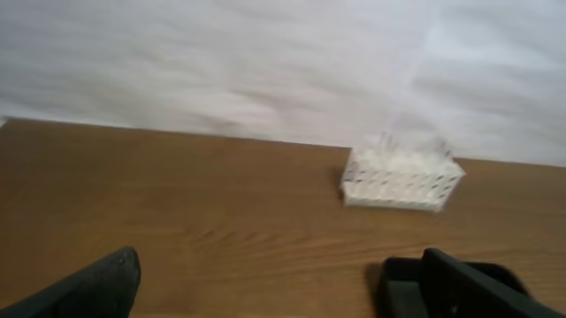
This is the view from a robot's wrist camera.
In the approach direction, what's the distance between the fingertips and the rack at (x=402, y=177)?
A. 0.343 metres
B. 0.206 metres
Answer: A
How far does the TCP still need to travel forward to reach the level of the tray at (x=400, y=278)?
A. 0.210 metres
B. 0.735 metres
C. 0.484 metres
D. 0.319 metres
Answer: A
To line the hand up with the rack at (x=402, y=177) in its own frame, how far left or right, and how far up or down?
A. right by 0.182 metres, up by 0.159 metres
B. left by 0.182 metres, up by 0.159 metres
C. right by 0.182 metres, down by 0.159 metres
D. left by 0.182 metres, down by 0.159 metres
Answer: C
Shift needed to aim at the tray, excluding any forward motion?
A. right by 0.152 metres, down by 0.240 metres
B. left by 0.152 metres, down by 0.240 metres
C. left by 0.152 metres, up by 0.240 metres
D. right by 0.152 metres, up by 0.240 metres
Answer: A
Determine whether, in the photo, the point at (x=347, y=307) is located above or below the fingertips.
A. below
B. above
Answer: A
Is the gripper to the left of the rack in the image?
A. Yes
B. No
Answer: A
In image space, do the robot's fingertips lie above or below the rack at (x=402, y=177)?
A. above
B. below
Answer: B
